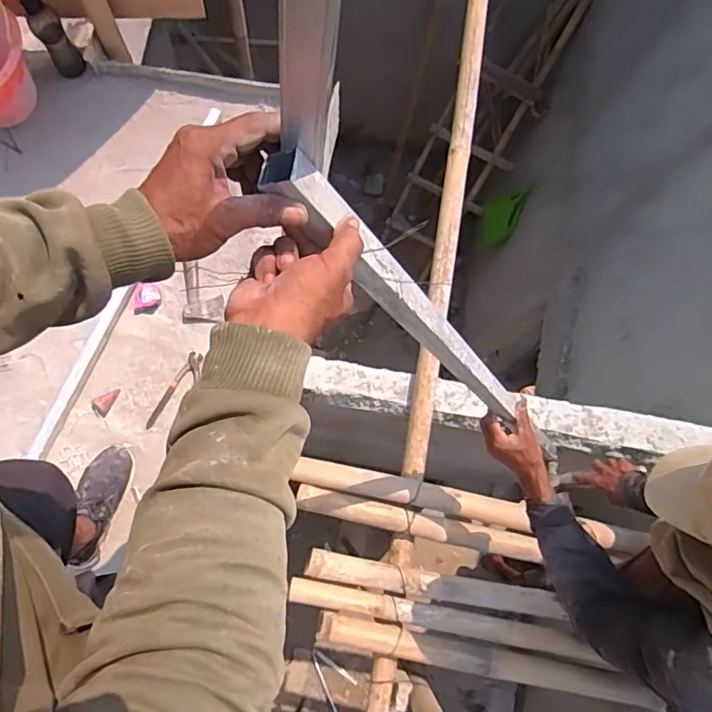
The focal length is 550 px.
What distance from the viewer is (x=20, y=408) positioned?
129.9 cm

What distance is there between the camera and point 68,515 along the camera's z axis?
0.879m

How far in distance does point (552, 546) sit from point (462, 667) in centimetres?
38.9

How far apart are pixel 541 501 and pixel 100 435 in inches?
39.94

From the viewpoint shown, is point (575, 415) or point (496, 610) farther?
point (575, 415)

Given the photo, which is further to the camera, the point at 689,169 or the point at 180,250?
the point at 689,169

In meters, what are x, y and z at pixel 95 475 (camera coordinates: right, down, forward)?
(-0.624, 0.286, 1.235)

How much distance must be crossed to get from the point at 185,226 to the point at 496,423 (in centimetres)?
78.7

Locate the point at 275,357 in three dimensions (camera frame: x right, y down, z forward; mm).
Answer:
(-59, 3, 383)

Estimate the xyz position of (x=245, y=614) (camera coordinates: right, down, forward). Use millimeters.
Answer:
(-66, 151, 309)

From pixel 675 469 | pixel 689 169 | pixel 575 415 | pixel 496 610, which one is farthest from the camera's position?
pixel 689 169

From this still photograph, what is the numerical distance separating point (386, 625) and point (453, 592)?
0.554ft

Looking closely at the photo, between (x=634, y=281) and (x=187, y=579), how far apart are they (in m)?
2.467

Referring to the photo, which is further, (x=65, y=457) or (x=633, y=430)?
(x=633, y=430)

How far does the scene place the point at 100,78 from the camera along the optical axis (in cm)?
147.7

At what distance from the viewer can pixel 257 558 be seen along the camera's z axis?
0.326 meters

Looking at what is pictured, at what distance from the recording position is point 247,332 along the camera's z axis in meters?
0.384

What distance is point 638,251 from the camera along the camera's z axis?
94.93 inches

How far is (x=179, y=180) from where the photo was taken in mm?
375

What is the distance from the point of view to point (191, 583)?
0.311 meters

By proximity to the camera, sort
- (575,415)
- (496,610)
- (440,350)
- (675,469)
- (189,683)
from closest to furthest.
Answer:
(189,683) < (440,350) < (675,469) < (496,610) < (575,415)

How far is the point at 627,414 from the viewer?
147.4cm

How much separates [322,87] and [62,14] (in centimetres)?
149.5
